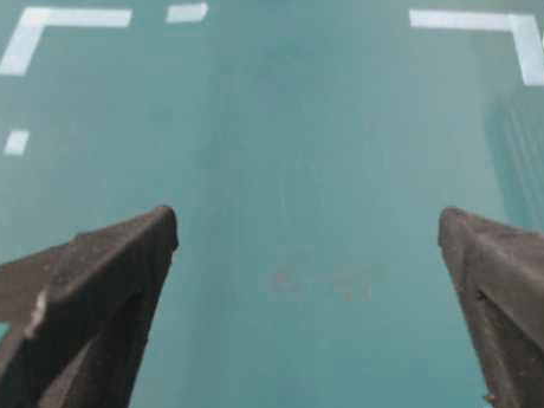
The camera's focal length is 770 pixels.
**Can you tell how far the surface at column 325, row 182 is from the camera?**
43 centimeters

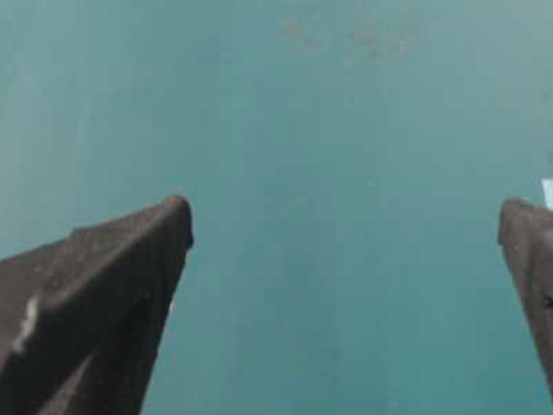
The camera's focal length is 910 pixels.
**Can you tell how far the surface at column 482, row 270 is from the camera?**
30 centimeters

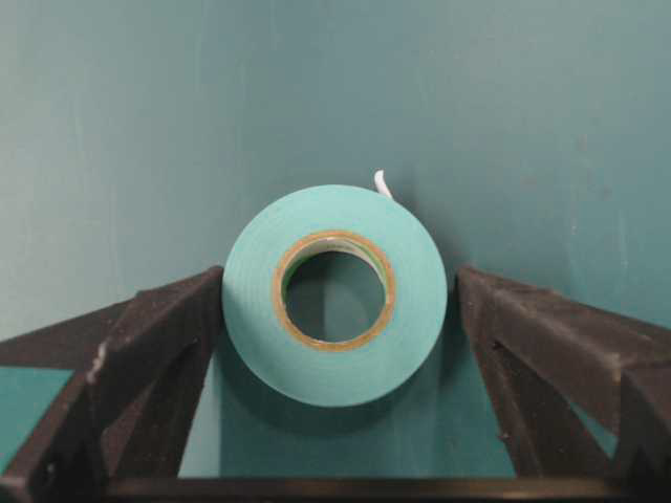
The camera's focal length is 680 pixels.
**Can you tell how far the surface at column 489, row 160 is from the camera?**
18 centimeters

